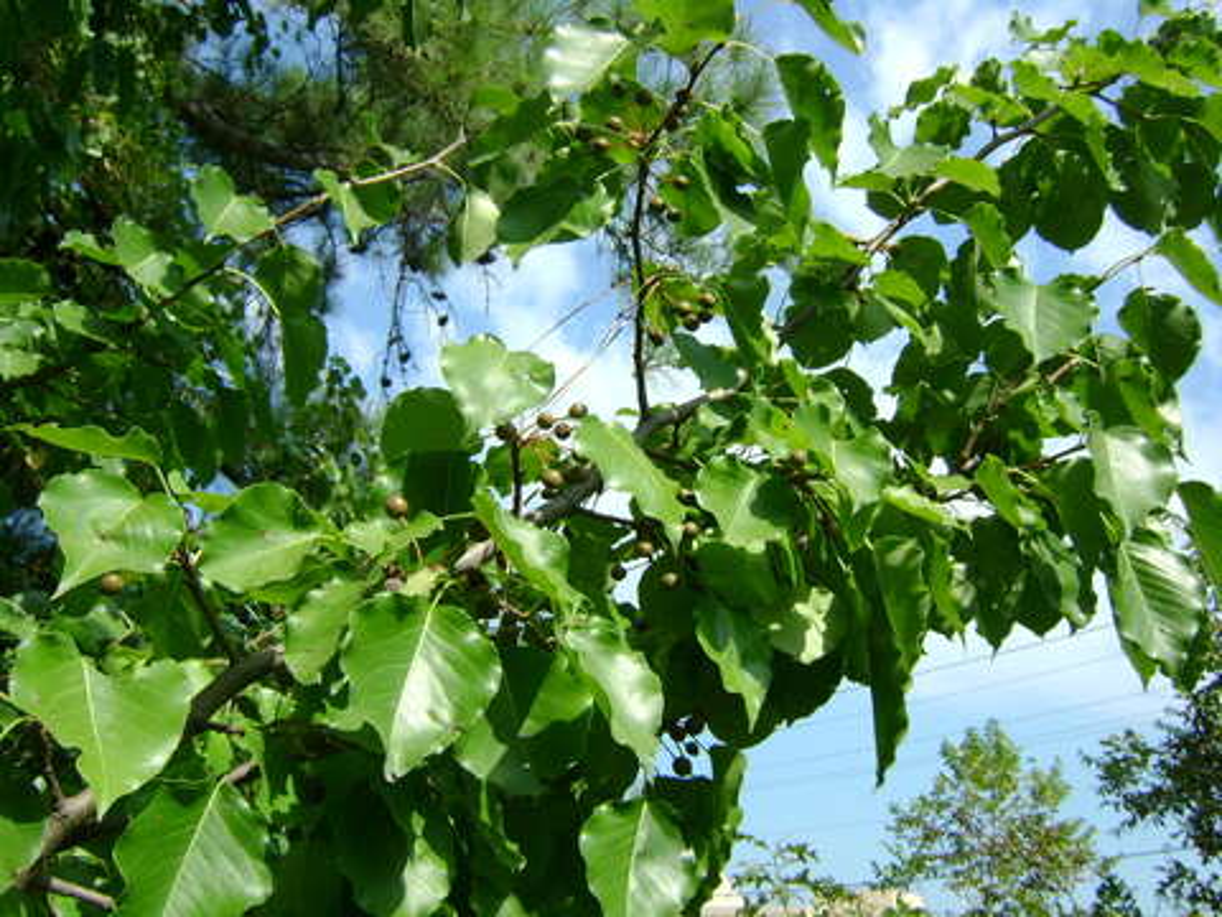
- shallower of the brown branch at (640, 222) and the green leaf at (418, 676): The green leaf.
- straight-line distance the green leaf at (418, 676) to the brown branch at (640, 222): 11.0 inches.
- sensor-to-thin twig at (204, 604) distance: 33.6 inches.
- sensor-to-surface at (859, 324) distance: 39.3 inches.
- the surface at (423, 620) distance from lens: 30.5 inches.
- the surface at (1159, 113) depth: 41.0 inches.
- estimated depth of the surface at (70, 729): 29.6 inches.
